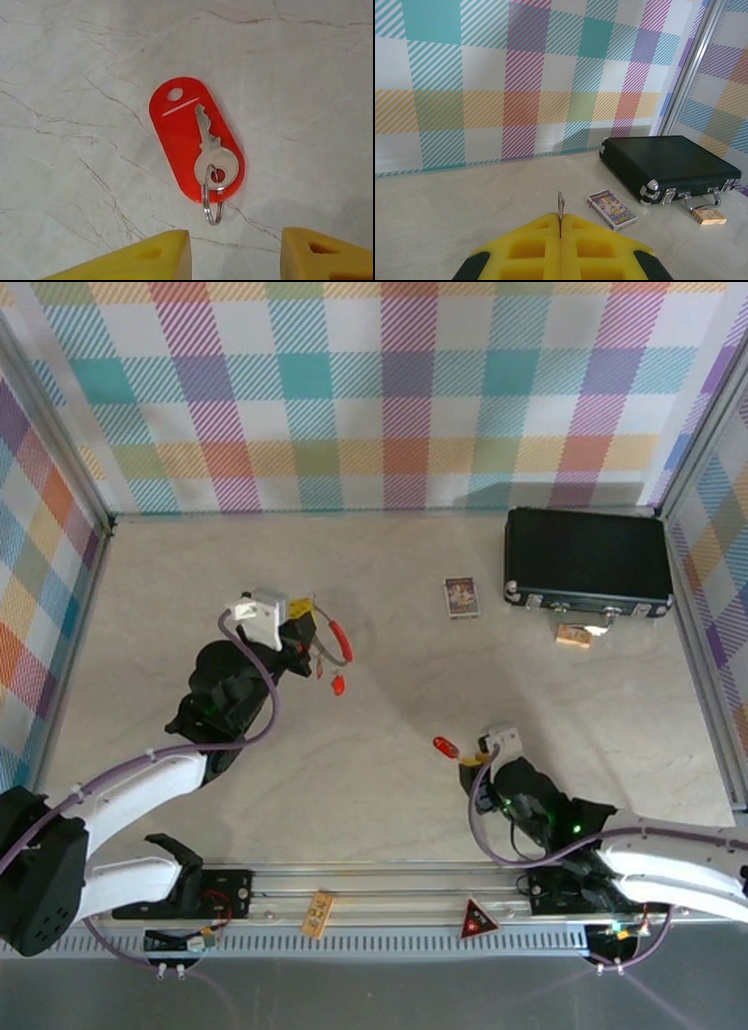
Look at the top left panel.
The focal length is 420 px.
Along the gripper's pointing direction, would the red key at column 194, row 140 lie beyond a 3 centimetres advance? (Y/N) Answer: Y
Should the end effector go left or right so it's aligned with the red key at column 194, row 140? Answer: Relative to the end effector, the red key at column 194, row 140 falls on the left.
